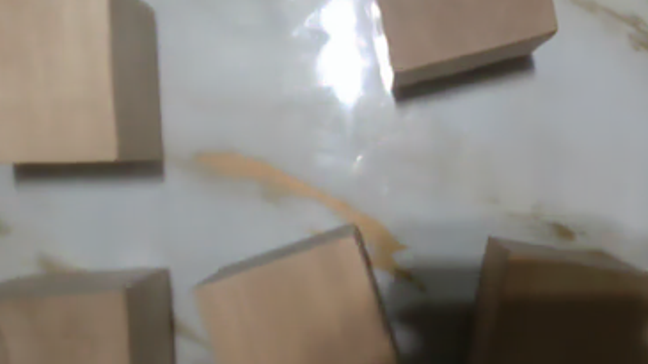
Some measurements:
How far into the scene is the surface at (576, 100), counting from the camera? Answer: 12.9 inches
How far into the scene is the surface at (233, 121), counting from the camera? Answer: 13.3 inches
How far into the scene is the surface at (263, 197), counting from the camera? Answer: 13.3 inches
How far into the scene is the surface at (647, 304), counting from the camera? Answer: 10.6 inches
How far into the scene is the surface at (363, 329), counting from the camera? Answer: 11.0 inches
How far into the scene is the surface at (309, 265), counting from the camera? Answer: 11.0 inches
